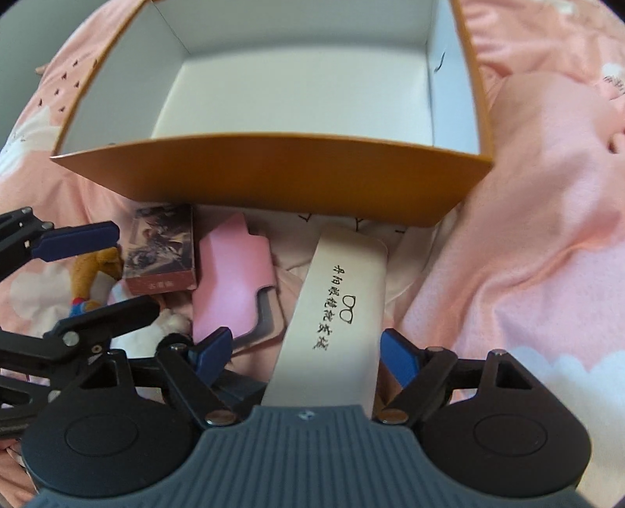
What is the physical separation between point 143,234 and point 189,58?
244 mm

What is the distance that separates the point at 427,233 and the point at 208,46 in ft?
1.093

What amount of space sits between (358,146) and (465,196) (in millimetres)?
75

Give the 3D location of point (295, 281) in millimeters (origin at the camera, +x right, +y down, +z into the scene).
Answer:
(-9, 14, 231)

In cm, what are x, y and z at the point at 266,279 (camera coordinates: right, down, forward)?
(-2.7, 1.1, 19.3)

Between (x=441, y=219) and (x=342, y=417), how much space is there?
0.648 ft

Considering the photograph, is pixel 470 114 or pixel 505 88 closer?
pixel 470 114

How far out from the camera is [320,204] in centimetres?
20.9

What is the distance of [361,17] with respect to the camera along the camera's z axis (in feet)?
0.708

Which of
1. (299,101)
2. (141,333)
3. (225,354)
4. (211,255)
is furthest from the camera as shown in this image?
(299,101)

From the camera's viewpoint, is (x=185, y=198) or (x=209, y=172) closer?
(x=209, y=172)

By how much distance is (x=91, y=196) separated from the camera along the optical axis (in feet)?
0.893

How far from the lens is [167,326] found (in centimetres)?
20.2

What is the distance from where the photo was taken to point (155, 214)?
0.790 ft

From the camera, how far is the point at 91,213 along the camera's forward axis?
26.8 centimetres

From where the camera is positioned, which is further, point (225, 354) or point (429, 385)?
point (225, 354)

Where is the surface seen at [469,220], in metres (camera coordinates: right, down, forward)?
(0.096, -0.025, 0.153)

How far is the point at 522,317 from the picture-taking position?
0.461 ft

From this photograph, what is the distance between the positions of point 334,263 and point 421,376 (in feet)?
0.423

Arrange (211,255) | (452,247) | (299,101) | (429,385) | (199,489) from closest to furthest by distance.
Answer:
(199,489)
(429,385)
(452,247)
(211,255)
(299,101)

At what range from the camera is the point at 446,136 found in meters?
0.176

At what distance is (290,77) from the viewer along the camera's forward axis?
0.848 feet

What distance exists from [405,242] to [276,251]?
0.348ft
